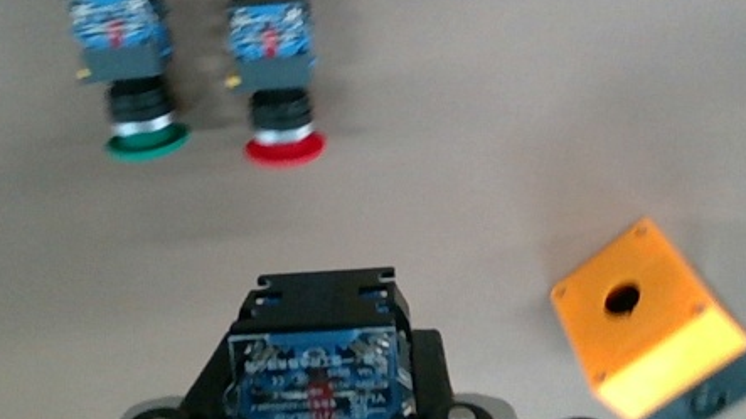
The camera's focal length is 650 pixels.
the orange box width = 7.3 centimeters
range to the orange box = 31.7 centimeters
